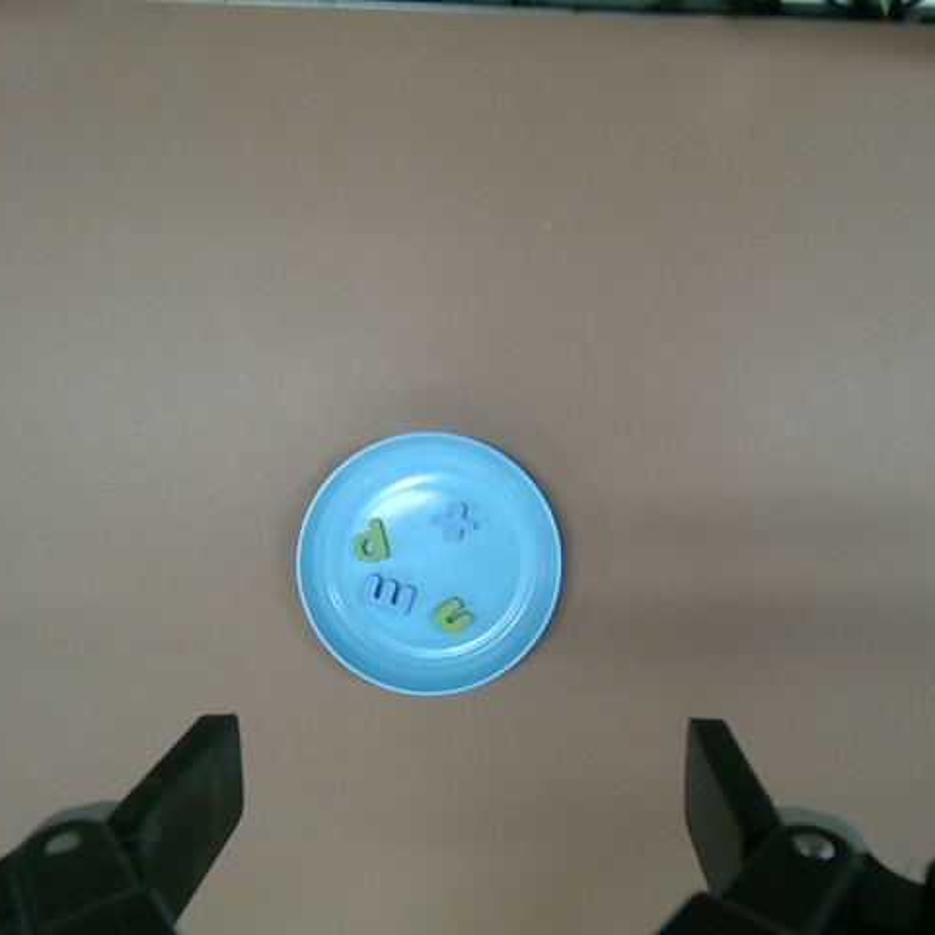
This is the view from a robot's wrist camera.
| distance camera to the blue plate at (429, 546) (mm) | 589 |
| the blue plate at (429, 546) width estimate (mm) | 199 |
